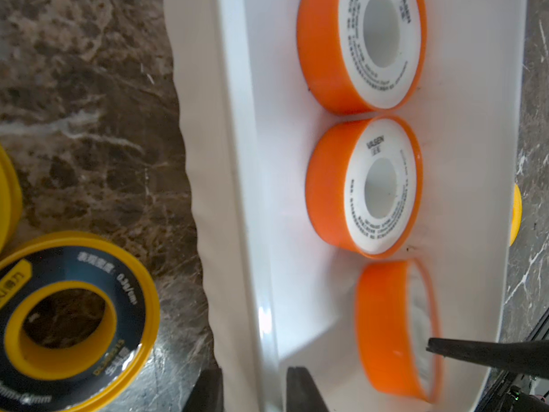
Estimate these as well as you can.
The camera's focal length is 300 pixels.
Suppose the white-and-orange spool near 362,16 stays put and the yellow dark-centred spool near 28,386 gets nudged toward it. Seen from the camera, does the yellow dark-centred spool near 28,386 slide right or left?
Right.
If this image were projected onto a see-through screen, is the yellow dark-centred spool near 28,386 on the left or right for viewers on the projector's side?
Left.
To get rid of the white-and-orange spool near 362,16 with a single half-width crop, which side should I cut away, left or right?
Right.
